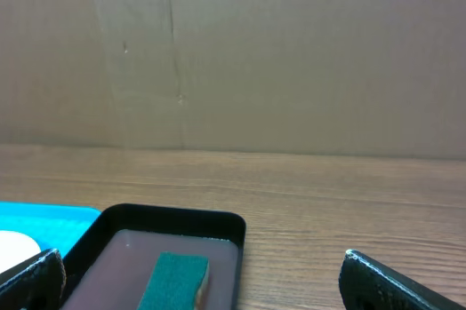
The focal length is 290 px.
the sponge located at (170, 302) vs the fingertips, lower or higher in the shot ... Lower
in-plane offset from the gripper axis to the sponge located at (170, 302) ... Left by 2.7 centimetres / down by 15.2 centimetres
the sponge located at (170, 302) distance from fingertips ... 18.9 centimetres
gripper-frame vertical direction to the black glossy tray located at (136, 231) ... Down
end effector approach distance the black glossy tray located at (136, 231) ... 24.3 centimetres
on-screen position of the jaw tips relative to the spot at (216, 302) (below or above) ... Above
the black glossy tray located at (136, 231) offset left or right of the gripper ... Left by 8.8 centimetres
